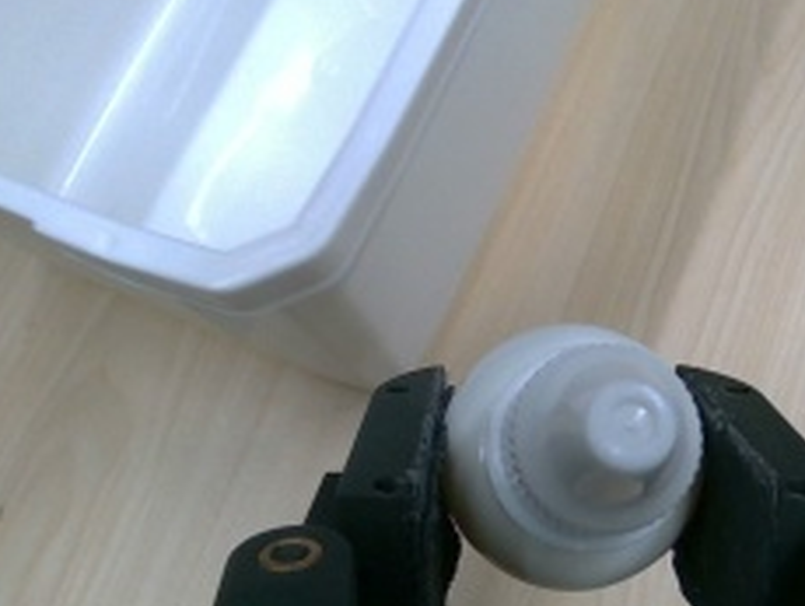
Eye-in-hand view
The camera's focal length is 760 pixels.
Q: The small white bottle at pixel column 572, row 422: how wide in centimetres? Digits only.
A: 2.8
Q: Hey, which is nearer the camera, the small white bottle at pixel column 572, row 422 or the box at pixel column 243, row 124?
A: small white bottle
